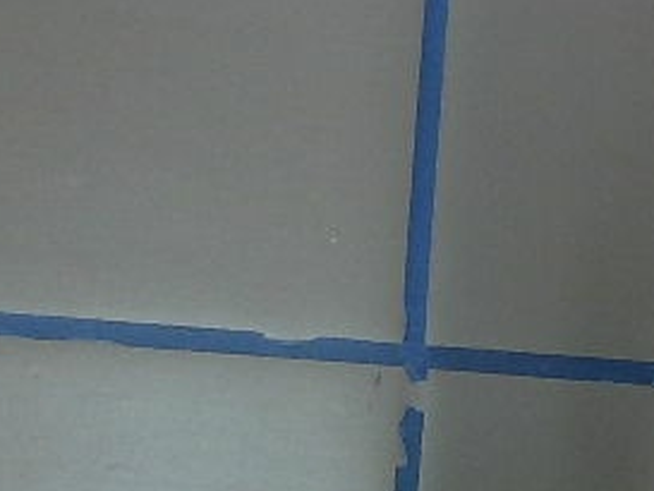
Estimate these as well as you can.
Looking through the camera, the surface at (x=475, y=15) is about 479 millimeters away.
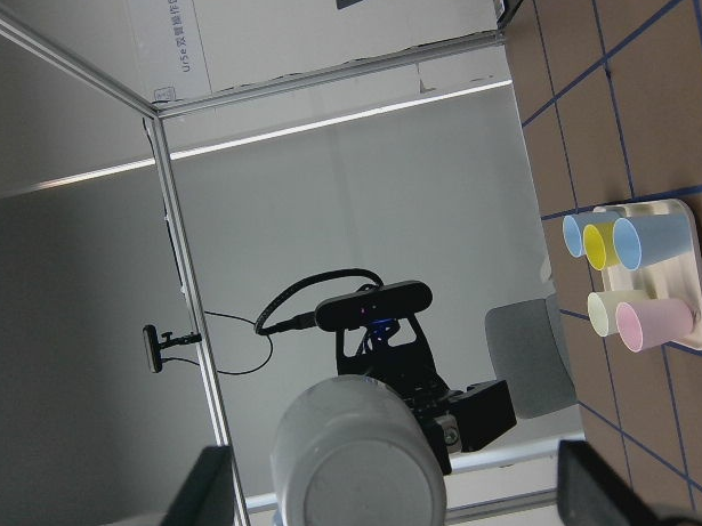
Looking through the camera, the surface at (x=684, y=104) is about 694 millimeters away.
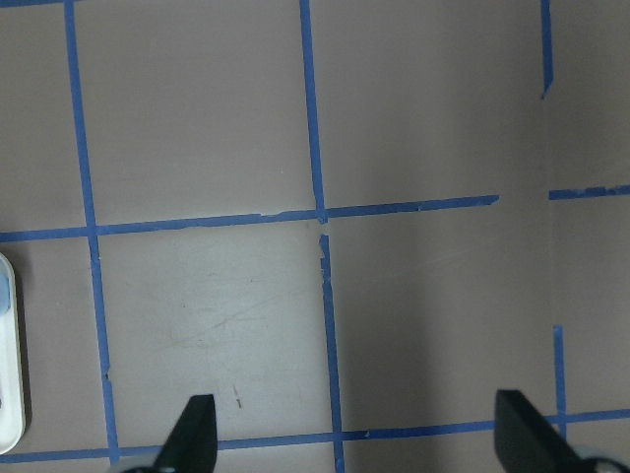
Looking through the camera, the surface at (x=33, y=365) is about 487 millimeters away.
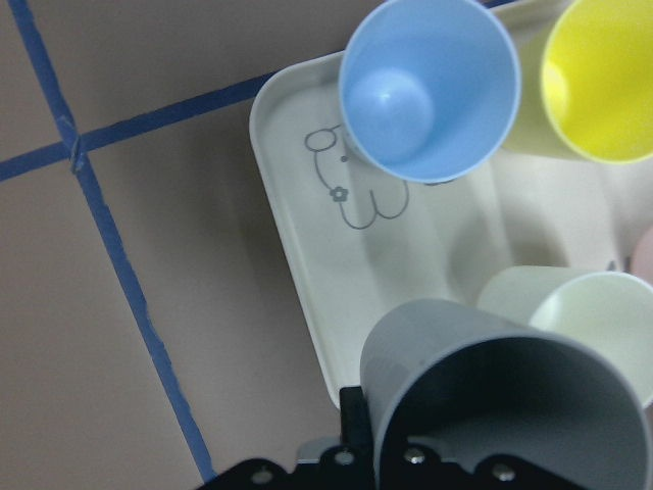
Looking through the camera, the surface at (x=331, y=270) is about 288 millimeters away.
